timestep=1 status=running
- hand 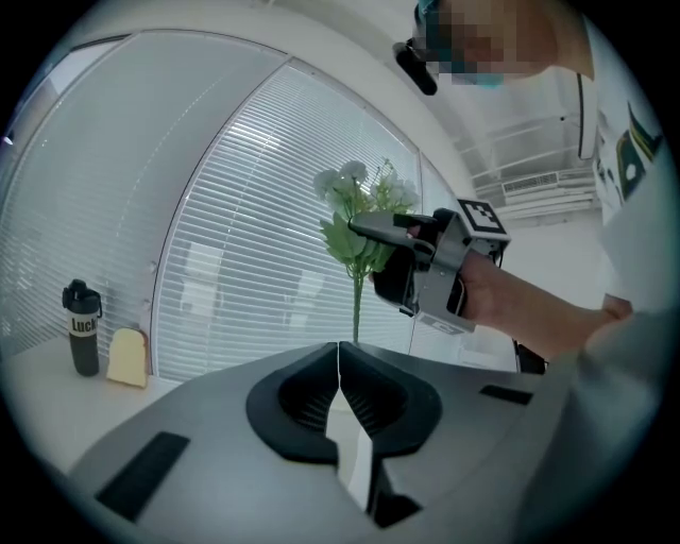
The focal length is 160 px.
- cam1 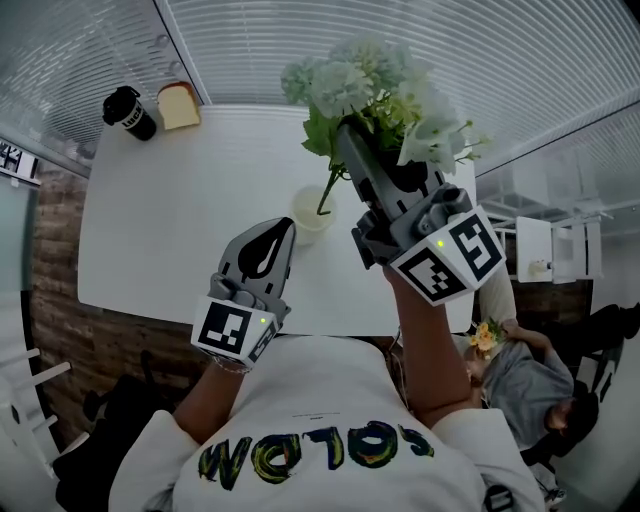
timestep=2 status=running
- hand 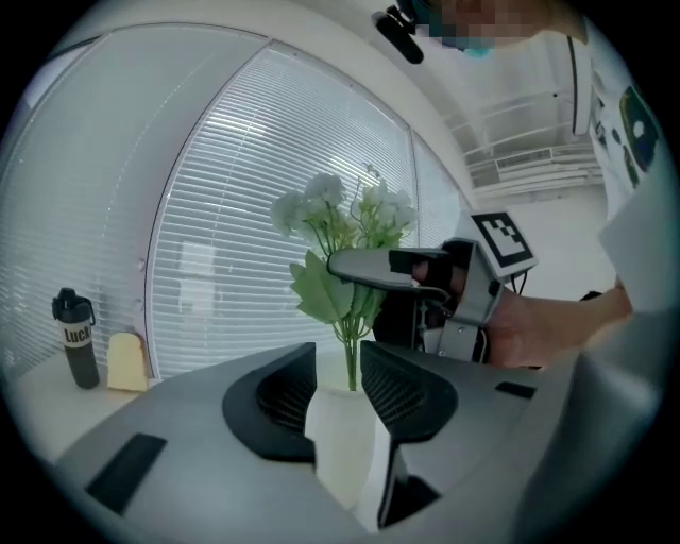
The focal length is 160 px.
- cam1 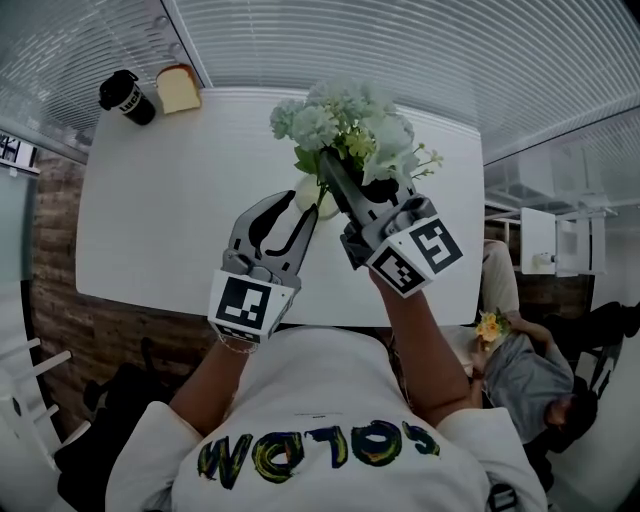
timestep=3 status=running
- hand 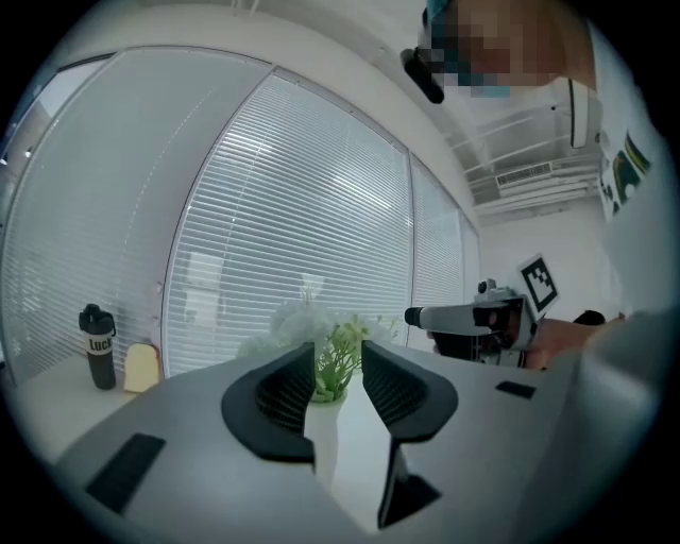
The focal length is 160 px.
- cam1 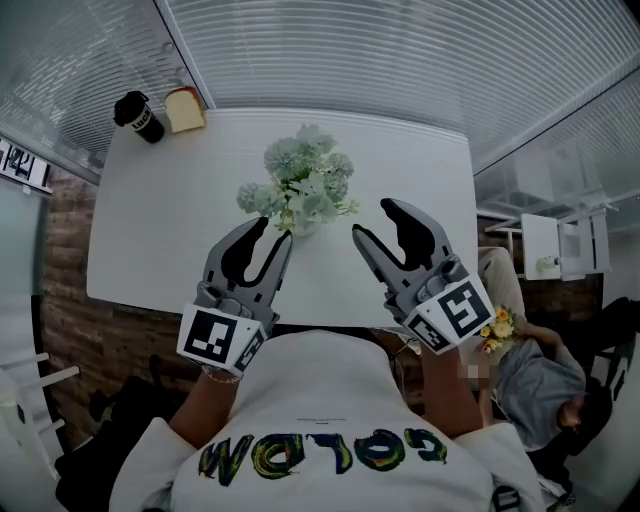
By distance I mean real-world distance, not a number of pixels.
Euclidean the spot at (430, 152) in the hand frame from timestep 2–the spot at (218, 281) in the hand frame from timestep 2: 170 cm
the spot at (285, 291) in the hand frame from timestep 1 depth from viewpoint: 48 cm
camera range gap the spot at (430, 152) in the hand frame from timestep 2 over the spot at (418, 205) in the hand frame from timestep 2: 20 cm
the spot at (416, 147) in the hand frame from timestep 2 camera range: 96 cm
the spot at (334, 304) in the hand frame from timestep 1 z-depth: 57 cm
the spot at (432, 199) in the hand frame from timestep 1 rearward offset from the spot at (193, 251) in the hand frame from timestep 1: 72 cm
